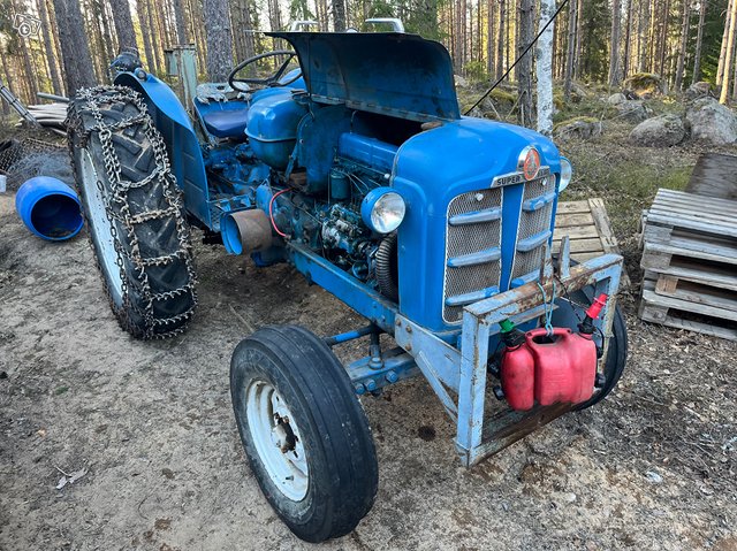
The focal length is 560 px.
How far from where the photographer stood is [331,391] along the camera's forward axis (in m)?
2.07

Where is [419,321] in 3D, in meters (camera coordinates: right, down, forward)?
(0.21, 0.19, 2.35)

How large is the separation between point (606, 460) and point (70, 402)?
2878 mm

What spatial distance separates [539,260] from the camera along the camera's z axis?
8.45 ft

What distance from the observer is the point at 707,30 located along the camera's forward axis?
24.5 meters

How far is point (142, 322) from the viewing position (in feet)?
11.2

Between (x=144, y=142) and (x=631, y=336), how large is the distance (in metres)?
3.32

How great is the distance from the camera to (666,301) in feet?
12.4

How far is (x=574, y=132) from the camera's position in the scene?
1033cm

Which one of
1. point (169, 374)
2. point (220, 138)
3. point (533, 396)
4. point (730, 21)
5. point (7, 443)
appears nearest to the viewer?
point (533, 396)

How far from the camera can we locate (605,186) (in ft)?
21.6

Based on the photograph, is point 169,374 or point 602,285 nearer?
point 602,285

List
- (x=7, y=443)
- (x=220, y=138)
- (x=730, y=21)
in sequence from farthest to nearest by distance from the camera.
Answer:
1. (x=730, y=21)
2. (x=220, y=138)
3. (x=7, y=443)

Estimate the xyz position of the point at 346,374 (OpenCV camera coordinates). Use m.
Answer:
(-0.09, 0.38, 2.13)

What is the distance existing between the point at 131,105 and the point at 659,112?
13.1 metres

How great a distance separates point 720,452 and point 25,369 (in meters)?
3.95

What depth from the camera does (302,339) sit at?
2.23 meters

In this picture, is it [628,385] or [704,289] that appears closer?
[628,385]

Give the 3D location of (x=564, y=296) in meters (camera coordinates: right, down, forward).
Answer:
(0.82, 0.09, 2.34)

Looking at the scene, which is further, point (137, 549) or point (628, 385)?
point (628, 385)

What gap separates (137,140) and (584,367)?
268 cm

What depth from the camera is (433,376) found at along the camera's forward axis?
2244 millimetres

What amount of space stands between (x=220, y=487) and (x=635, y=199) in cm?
542
